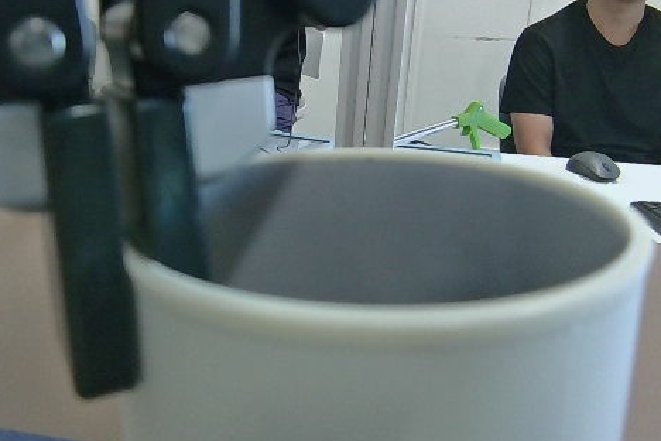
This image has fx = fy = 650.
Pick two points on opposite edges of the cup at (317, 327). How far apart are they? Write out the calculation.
Real size: about 7.0 cm
Edges: (140, 327), (637, 327)
Apparent size = 637 - 140 = 497 px
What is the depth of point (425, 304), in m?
0.143
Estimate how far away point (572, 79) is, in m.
1.544
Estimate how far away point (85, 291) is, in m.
0.091
